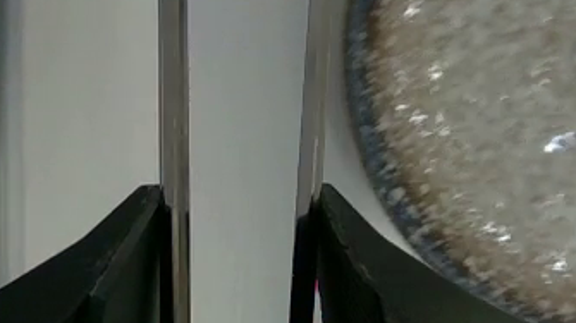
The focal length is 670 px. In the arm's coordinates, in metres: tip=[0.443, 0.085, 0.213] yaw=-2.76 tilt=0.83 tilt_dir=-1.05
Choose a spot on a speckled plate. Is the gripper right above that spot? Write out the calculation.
Speckled plate: at (559, 59)
Spot straight below the gripper: (297, 132)
Error right in the image ≈ 0.121 m
Error up in the image ≈ 0.035 m
Image right, in the arm's axes = (cos(yaw), sin(yaw)) = (cos(-2.76), sin(-2.76)) = (-0.928, -0.372)
Image up, in the arm's axes = (-sin(yaw), cos(yaw)) = (0.372, -0.928)
Move = error right × image right + error up × image up = 0.121 × (-0.928, -0.372) + 0.035 × (0.372, -0.928) = (-0.099, -0.077) m
New position = tip + move = (0.443, 0.085) + (-0.099, -0.077) = (0.344, 0.008) m
Distance to move = √((-0.099)² + (-0.077)²) = 0.125 m
Lined up (within 0.02 m)? 0.125 ≥ 0.02, so no
